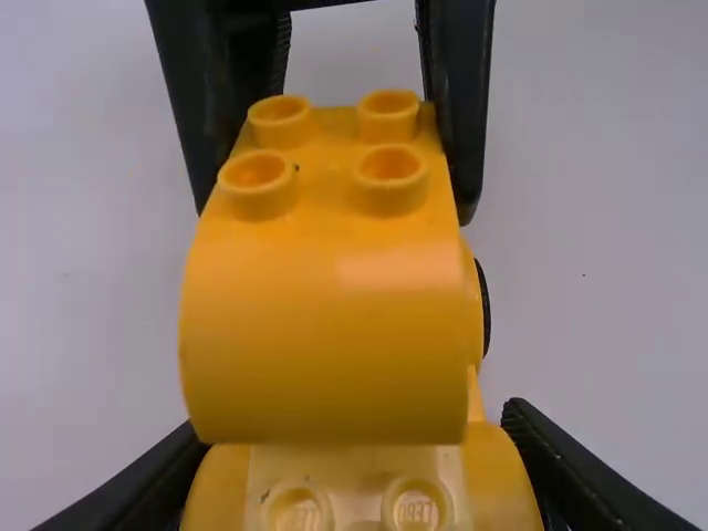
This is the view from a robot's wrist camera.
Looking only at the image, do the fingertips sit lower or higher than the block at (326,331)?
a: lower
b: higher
a
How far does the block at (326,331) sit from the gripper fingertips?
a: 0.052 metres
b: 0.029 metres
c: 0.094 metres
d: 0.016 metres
a
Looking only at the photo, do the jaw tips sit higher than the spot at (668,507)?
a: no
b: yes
b
